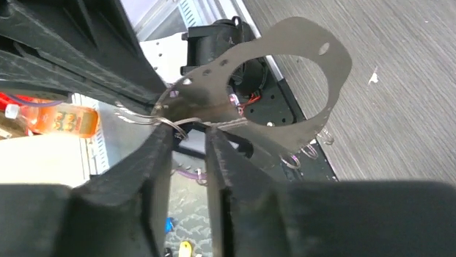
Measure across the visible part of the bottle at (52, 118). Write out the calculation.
Actual size ≈ 20.2 cm
Endpoints: (5, 114), (97, 122)
Apparent size = √((97 - 5)² + (122 - 114)²) = 92 px
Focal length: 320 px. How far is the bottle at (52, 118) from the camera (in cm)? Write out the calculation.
Distance from the camera = focal length · actual size / apparent size = 320 · 20.2 / 92 = 70.3 cm
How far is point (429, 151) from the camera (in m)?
0.34
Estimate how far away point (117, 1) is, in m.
0.17
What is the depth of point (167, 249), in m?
0.56
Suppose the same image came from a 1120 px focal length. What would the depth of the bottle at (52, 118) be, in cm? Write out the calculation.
Distance from the camera = focal length · actual size / apparent size = 1120 · 20.2 / 92 = 245.9 cm
